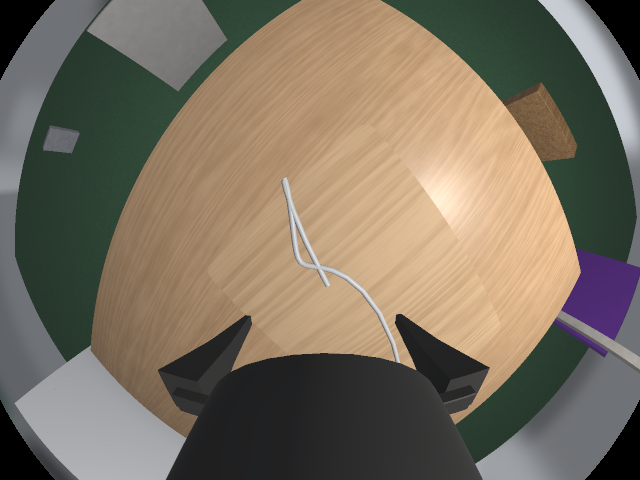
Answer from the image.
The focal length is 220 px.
Query: Looking at this photo, what's the depth of the surface at (169, 112)? Report lengths in mm. Tell me briefly.
Result: Maybe 999 millimeters.
Query: How far away from the viewer does the surface at (338, 279) sit? Report lengths in mm. Tell me briefly.
Result: Roughly 262 millimeters from the viewpoint.
Query: I need to know: is the surface at (511, 175) nearer the camera than the surface at (105, 294) is? (yes/no)
Result: yes
